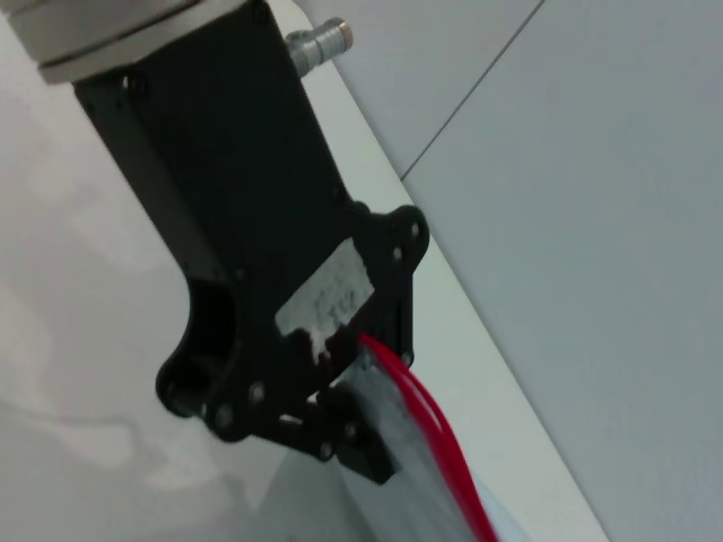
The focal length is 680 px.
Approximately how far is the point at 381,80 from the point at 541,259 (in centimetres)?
24.3

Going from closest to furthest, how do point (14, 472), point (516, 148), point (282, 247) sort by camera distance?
point (282, 247)
point (14, 472)
point (516, 148)

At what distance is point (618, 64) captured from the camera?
425 millimetres

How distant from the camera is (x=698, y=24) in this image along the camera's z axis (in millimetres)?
386

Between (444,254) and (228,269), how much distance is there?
0.395 meters

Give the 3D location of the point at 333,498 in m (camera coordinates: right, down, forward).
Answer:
(-0.018, 0.118, 0.358)

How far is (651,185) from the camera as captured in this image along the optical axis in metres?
0.407

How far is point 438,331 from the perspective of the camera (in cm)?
47.7

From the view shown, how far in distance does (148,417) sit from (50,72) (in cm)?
22.6

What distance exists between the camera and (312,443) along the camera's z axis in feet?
0.668

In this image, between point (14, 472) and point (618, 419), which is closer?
point (14, 472)

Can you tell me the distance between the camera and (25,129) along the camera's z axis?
410 millimetres

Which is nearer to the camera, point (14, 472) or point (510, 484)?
point (14, 472)

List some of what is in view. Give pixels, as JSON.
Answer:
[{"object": "red zipper", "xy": [436, 440]}]

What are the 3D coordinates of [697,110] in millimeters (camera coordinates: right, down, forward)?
(183, -91, 386)

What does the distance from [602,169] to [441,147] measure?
0.504ft

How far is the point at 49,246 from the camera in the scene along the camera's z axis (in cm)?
36.5

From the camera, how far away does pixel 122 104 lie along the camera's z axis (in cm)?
14.1
